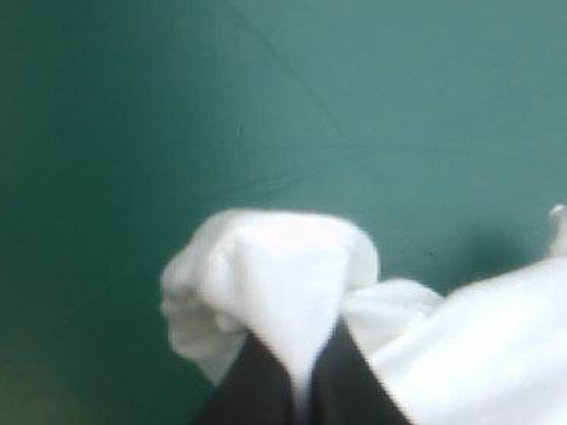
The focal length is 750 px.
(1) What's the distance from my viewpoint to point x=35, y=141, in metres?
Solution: 0.332
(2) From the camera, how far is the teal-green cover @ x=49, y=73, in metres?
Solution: 0.334
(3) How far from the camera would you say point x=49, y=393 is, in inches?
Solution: 12.7
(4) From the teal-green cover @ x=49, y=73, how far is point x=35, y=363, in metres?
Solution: 0.127
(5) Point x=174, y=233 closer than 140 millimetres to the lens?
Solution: No
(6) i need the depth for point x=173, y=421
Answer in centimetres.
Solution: 32.1
